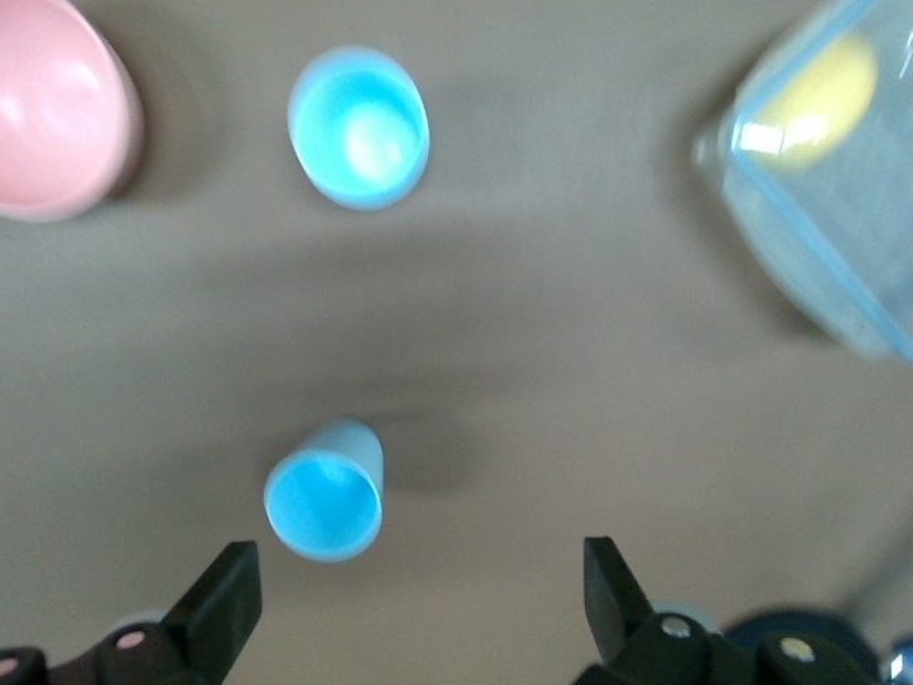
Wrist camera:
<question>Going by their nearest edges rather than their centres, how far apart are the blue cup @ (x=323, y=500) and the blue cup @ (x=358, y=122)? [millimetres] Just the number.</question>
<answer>158</answer>
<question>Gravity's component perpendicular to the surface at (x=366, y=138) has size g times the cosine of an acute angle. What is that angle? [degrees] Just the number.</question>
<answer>1</answer>
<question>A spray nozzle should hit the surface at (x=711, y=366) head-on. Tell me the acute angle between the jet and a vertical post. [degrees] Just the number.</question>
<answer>0</answer>
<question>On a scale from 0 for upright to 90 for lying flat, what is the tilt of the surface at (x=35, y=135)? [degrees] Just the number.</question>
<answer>75</answer>
